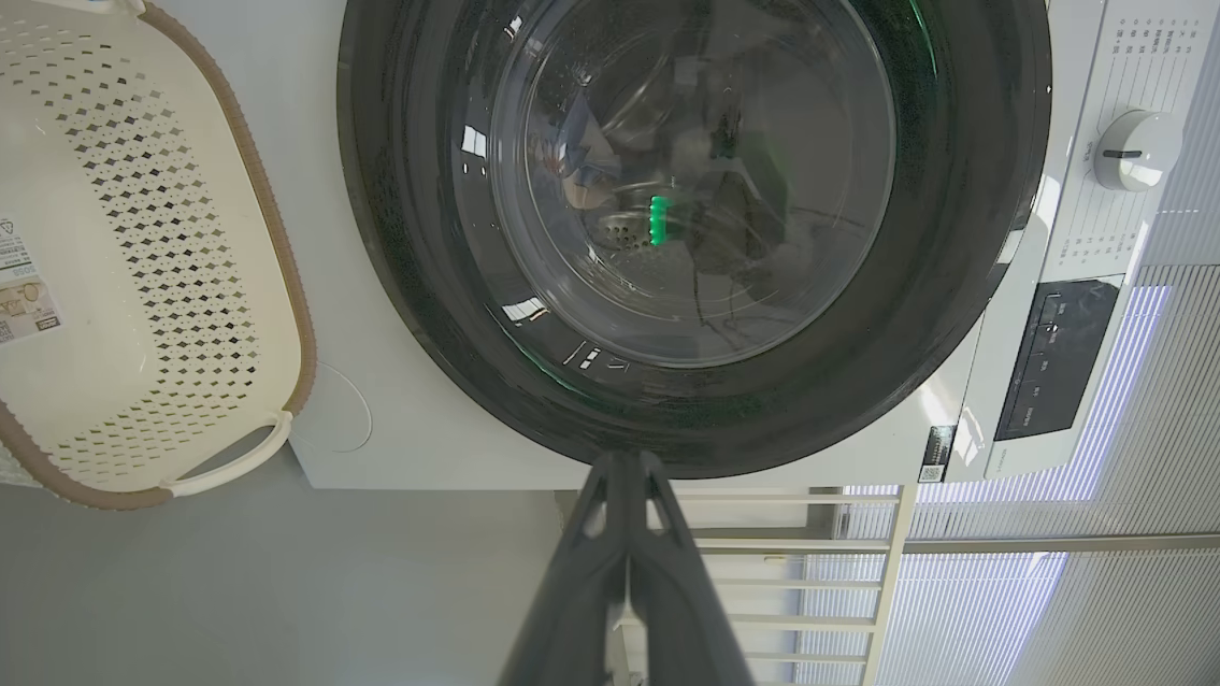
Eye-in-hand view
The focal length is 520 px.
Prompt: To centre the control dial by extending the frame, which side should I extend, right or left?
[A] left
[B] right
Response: B

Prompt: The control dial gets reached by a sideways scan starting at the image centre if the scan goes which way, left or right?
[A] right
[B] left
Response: A

